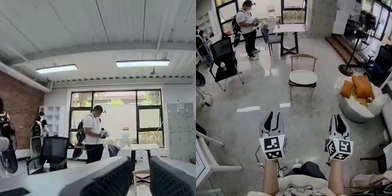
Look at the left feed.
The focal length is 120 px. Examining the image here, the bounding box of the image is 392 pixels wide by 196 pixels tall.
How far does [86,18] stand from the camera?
2.300 metres

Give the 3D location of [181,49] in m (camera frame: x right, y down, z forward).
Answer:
(2.013, -1.267, 2.339)

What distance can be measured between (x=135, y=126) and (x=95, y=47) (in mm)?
3539

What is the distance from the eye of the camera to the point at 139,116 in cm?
491.6

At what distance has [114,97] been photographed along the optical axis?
544.9 cm

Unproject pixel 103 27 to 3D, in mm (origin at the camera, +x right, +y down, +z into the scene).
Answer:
(40, -1569, 2496)

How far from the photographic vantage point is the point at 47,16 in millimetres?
2317

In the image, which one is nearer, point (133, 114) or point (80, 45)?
point (80, 45)

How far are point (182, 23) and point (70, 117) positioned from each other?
5.627 m

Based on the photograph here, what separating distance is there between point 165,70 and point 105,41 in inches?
102.75

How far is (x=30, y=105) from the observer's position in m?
5.279

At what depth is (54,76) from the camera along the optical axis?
210.45 inches

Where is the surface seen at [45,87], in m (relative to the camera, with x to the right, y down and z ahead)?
(-2.331, -0.432, 5.443)

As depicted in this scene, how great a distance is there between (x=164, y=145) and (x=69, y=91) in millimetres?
4919

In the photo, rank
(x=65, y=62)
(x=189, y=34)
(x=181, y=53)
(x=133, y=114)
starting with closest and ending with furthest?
(x=189, y=34)
(x=181, y=53)
(x=65, y=62)
(x=133, y=114)

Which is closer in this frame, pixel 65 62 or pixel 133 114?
pixel 65 62

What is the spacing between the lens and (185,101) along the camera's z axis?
4.079 m

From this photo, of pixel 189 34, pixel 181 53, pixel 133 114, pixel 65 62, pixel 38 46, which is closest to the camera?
pixel 189 34

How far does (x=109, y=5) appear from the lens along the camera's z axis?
1929mm

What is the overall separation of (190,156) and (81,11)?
17.595ft

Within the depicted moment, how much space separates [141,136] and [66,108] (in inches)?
139.94

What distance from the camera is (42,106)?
18.549ft

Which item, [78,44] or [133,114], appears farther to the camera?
[133,114]
